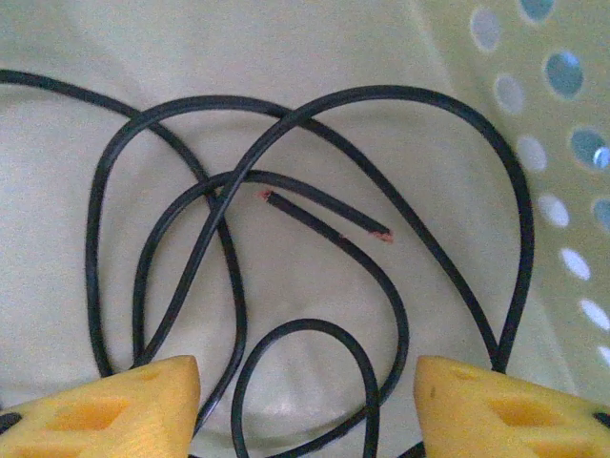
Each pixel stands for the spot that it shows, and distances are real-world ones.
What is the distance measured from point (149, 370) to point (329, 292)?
5.2 cm

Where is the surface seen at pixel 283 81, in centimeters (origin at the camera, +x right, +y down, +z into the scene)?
(-0.6, -4.0, 9.9)

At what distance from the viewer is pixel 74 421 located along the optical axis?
67 mm

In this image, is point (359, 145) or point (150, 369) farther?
point (359, 145)

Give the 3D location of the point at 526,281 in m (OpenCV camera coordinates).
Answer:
(0.064, 0.014, 0.107)

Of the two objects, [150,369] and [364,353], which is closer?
[150,369]

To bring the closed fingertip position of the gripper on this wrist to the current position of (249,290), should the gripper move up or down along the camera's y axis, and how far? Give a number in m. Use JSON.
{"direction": "up", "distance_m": 0.019}

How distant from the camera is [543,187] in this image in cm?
8.9

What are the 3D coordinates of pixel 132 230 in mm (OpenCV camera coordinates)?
(-48, -1, 103)

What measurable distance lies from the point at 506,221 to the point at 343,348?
0.06m

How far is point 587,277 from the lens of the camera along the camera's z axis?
0.290 ft

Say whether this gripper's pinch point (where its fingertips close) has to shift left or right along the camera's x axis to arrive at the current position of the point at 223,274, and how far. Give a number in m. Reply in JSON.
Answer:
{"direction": "left", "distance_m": 0.024}

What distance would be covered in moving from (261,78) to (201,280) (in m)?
0.06

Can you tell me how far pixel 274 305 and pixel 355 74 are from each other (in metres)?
0.07

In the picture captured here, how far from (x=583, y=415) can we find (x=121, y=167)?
0.12 meters

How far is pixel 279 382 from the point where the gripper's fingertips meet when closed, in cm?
2.4

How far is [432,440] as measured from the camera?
0.08 meters

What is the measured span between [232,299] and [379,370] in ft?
0.17

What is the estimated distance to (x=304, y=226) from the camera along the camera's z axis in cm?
10.6

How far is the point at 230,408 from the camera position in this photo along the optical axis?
0.375ft

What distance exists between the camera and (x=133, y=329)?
0.11m

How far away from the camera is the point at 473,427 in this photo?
0.06 m

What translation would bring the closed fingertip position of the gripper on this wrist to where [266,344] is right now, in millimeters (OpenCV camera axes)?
(-12, -2, 17)

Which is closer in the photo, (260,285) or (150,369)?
(150,369)

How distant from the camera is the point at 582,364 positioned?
10.6 centimetres
